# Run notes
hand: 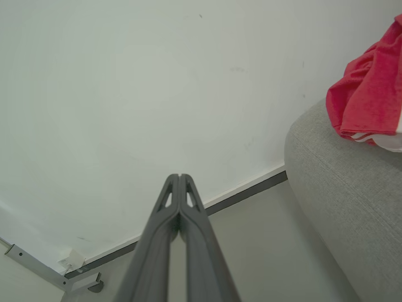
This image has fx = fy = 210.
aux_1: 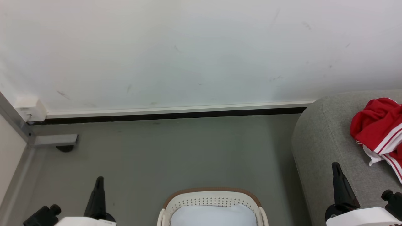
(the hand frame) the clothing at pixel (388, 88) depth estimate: 8.5 in.
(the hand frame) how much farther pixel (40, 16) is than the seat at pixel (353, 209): 9.9 in.
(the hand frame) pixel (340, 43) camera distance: 22.6 in.
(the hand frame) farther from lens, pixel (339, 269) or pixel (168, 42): Pixel (168, 42).
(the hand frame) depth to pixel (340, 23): 21.7 in.
